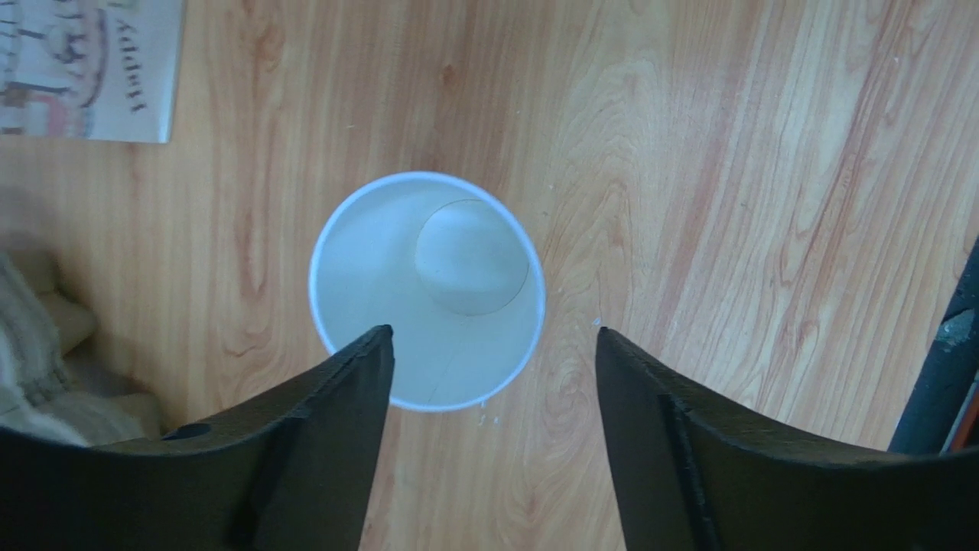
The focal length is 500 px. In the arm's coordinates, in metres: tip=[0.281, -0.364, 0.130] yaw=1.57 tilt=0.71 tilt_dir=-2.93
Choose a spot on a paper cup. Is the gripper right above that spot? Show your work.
Paper cup: pixel (426, 265)
Spot straight below the gripper: (534, 280)
Offset right in the image ≈ -0.060 m
Offset up in the image ≈ 0.004 m
Image right, in the arm's axes = (cos(yaw), sin(yaw)) = (cos(1.57), sin(1.57)) = (0.001, 1.000)
Image up, in the arm's axes = (-sin(yaw), cos(yaw)) = (-1.000, 0.001)
Move = offset right × image right + offset up × image up = -0.060 × (0.001, 1.000) + 0.004 × (-1.000, 0.001) = (-0.004, -0.060) m
Goal = tip + move = (0.281, -0.364) + (-0.004, -0.060) = (0.277, -0.424) m
Length of the move = √((-0.004)² + (-0.060)²) = 0.060 m
Lined up (within 0.02 m)? 0.060 ≥ 0.02, so no
